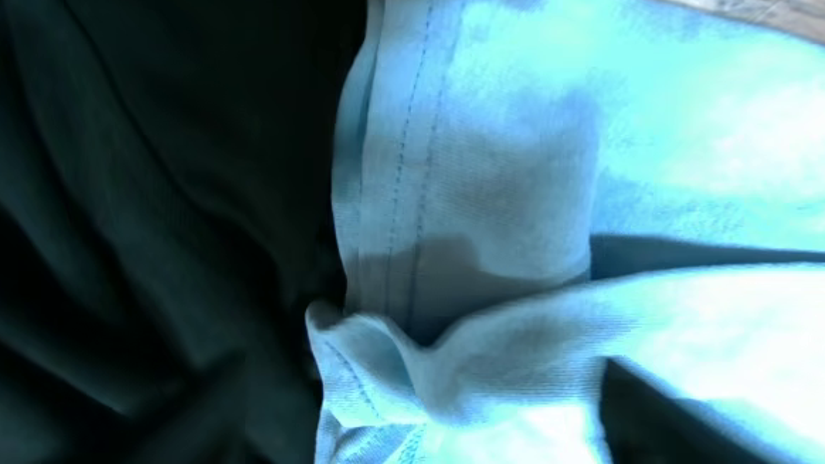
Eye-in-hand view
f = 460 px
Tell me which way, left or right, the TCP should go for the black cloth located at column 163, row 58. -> left
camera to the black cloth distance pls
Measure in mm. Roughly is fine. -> 101 millimetres
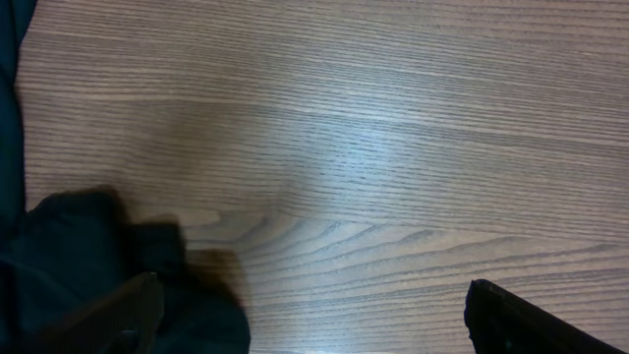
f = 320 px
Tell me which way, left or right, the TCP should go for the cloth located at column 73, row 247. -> left
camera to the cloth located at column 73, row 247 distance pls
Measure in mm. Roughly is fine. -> 225 millimetres
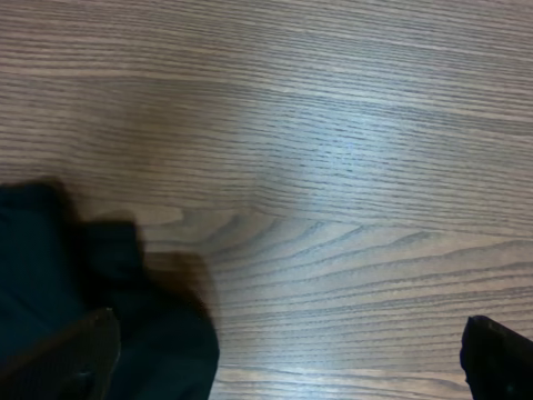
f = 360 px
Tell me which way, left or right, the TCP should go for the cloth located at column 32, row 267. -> left
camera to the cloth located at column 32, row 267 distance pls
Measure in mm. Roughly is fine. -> 223 millimetres
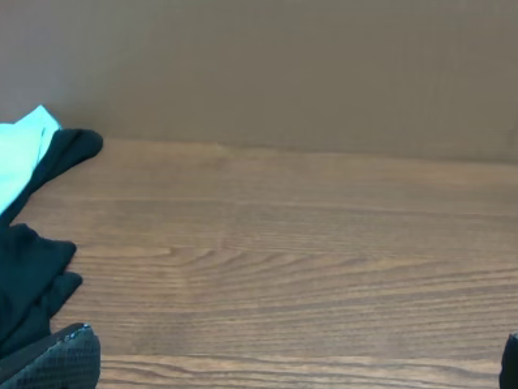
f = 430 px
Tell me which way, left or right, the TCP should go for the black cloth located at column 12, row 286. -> left
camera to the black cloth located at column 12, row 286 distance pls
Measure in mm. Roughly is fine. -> 301 millimetres
